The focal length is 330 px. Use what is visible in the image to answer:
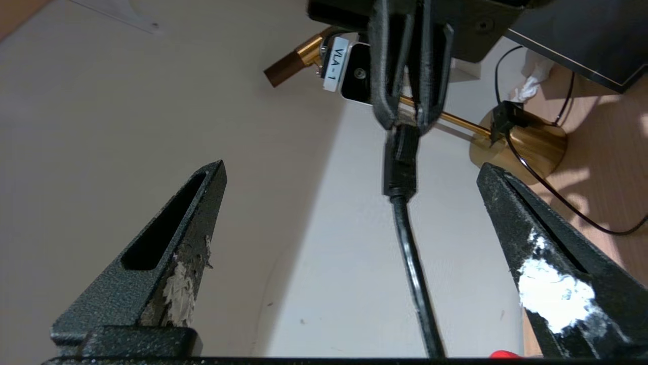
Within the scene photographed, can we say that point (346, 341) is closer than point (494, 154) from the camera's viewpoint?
Yes

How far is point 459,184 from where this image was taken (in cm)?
56.5

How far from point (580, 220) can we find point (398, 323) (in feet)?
1.056

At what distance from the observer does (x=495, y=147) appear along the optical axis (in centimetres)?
58.9

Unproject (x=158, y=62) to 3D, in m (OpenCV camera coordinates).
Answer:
(-0.275, -0.205, 0.547)

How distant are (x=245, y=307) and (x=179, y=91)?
1.191 ft

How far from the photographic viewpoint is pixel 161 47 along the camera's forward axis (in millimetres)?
553

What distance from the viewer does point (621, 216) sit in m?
0.437

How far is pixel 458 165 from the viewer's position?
586mm

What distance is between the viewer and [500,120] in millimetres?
558

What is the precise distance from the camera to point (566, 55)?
0.497 m

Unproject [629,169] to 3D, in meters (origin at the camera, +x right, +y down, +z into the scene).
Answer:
(0.423, -0.022, 0.450)

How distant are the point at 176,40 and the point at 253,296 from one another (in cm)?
44.8

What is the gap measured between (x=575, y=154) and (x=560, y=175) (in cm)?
4.1

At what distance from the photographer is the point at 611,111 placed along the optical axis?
1.672 ft

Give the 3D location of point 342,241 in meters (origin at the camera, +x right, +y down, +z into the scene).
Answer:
(0.029, 0.081, 0.483)

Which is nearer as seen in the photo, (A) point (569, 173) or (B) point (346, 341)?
(B) point (346, 341)

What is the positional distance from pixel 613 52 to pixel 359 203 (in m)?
0.414

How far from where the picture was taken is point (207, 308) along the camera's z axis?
0.409 metres

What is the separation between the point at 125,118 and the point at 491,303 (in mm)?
609
